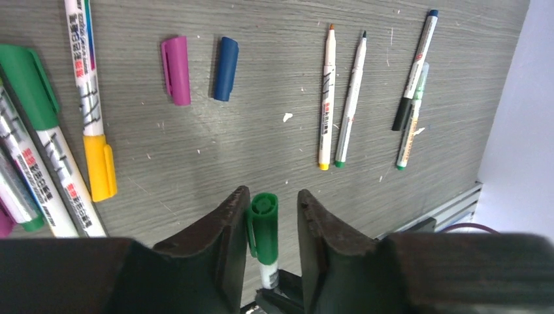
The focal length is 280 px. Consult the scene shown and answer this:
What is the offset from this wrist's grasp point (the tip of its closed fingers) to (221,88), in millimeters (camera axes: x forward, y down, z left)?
(44, -66, 35)

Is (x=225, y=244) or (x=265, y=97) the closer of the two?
(x=225, y=244)

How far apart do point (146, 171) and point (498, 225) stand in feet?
2.351

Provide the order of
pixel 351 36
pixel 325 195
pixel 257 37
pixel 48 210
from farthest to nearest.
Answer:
pixel 325 195, pixel 351 36, pixel 257 37, pixel 48 210

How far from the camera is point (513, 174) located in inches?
21.89

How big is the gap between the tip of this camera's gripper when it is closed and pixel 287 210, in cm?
13.6

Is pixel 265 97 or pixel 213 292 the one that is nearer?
pixel 213 292

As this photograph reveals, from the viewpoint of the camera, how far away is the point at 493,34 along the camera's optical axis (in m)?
0.430

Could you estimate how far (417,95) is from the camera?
0.341 metres

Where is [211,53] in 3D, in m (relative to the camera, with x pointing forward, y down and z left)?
(0.191, -0.072, 0.044)

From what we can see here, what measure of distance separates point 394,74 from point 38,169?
12.77 inches

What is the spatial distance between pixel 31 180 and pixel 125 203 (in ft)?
0.174

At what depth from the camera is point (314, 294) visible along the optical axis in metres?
0.074

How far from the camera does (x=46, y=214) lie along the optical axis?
0.155 m

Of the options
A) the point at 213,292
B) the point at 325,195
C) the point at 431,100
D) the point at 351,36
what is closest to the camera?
the point at 213,292

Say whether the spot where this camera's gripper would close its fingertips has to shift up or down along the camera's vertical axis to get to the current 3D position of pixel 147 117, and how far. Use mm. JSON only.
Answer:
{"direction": "up", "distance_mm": 44}

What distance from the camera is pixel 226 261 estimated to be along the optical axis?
2.92 inches

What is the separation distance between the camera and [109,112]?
166 mm

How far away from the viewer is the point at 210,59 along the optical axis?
0.629ft

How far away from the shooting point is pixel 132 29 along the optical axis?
0.527 feet

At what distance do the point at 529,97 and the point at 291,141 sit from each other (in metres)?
0.524

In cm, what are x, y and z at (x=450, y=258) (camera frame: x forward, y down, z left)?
(3.3, 1.2, -2.1)

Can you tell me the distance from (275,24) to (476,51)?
366mm

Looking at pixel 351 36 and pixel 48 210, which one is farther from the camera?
pixel 351 36

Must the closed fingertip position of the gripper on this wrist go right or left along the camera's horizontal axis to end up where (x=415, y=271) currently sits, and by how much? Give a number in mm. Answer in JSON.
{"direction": "right", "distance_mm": 18}

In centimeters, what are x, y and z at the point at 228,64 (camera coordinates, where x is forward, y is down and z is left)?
(19.1, -6.4, 3.2)

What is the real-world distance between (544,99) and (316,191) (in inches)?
19.47
